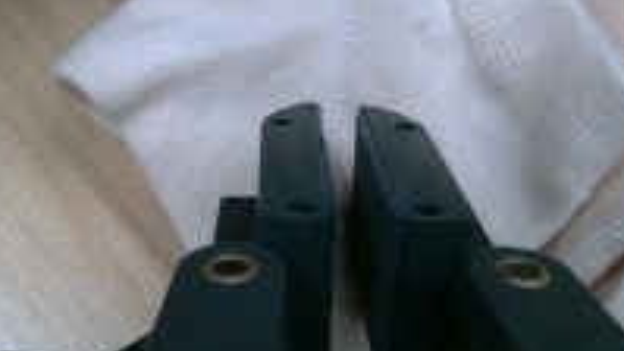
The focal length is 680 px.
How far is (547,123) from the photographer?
98 mm

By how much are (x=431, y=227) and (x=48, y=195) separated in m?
0.08

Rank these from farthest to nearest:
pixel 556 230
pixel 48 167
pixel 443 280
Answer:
1. pixel 48 167
2. pixel 556 230
3. pixel 443 280

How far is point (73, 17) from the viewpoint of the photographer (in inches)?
5.55

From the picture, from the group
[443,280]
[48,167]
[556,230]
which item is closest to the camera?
[443,280]

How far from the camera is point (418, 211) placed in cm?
7.5

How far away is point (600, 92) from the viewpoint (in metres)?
0.09

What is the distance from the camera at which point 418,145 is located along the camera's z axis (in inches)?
3.40

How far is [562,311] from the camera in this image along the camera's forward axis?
0.211 ft

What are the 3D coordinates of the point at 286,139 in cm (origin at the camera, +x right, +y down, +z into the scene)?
(-0.3, -0.5, 9.0)

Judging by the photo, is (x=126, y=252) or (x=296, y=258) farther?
(x=126, y=252)

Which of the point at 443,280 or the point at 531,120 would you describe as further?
the point at 531,120

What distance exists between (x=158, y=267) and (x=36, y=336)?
0.02m

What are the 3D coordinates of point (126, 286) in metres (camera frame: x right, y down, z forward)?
(-0.031, 0.019, 0.115)

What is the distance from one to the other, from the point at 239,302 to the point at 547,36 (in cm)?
6.0

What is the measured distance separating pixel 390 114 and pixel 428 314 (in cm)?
3.0

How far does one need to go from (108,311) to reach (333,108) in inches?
2.00

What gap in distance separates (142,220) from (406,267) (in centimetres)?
6.2

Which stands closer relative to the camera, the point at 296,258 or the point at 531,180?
the point at 296,258

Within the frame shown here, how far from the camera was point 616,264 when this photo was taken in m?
0.10

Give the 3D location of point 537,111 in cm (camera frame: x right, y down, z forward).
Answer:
(3.2, -0.9, 9.9)

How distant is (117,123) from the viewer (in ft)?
0.34

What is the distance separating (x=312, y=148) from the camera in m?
0.09
